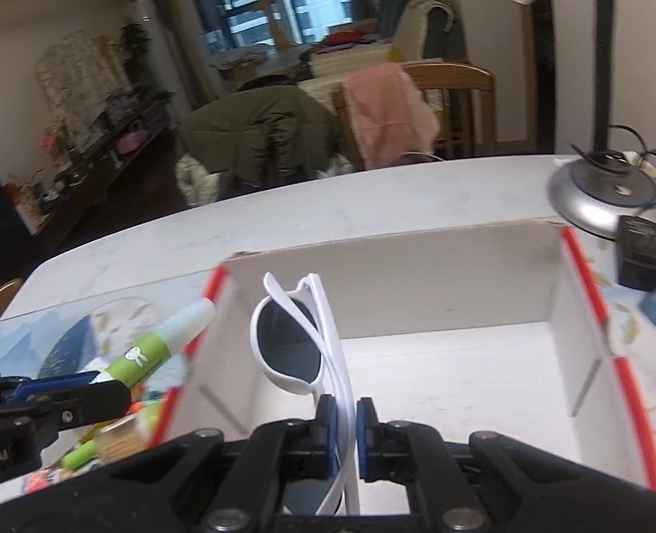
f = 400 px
- the spot at x=281, y=39 distance from viewpoint (inches): 160.5
- the spot at x=378, y=129 distance from viewpoint (inches): 42.8
- the spot at x=53, y=305 distance from viewpoint (inches): 23.9
- the spot at x=114, y=149 distance from viewpoint (inches): 132.0
- the spot at x=291, y=353 distance from viewpoint (inches): 6.4
- the spot at x=485, y=168 distance from viewpoint (inches): 21.8
